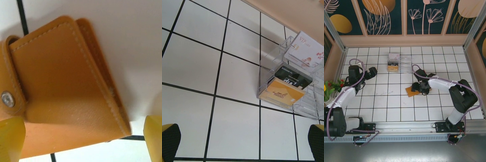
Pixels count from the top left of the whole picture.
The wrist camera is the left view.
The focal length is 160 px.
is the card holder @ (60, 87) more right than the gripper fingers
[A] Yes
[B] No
[B] No
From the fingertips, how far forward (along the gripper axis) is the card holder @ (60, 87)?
7 mm.
